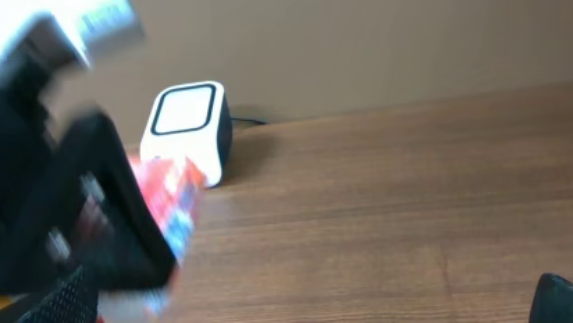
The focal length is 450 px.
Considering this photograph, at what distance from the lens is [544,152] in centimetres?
45.2

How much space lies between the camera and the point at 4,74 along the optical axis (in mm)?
149

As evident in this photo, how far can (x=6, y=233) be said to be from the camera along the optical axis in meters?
0.130

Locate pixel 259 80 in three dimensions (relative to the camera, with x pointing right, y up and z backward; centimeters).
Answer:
(-3.6, 11.3, -61.9)

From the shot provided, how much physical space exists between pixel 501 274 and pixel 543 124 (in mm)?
256

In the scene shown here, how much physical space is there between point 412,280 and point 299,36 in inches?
14.04

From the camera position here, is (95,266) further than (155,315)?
No

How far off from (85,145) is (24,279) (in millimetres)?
44

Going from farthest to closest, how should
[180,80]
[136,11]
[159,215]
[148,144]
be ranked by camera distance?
[180,80], [136,11], [148,144], [159,215]

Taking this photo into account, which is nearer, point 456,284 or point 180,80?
point 456,284

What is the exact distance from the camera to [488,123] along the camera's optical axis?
0.527m

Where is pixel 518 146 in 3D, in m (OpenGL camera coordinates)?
(0.251, 0.016, -0.473)

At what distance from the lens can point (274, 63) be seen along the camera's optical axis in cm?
60.5

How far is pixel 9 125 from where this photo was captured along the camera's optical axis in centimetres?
14.2

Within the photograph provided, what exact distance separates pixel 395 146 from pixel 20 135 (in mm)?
434

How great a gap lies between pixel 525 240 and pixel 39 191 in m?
0.345

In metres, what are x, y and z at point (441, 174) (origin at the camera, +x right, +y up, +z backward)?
(0.160, -0.013, -0.457)

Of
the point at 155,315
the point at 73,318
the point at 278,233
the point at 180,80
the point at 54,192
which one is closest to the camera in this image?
the point at 73,318

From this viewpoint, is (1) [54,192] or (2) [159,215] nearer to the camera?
(1) [54,192]

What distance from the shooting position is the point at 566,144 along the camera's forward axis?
0.457 m

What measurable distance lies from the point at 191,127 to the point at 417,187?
25.7cm

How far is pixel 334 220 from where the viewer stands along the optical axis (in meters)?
0.426

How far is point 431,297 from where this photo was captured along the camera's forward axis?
1.065ft
